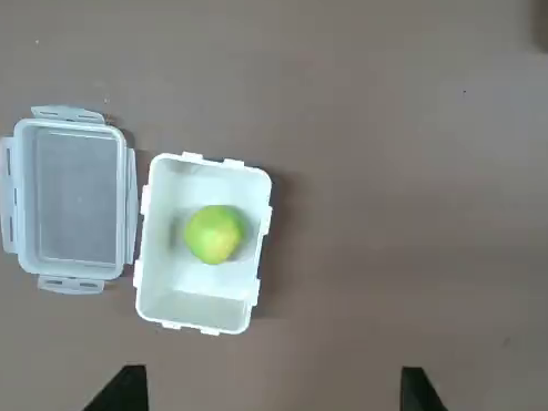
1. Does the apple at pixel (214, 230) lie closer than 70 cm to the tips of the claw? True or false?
True
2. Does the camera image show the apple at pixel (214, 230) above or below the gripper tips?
Above
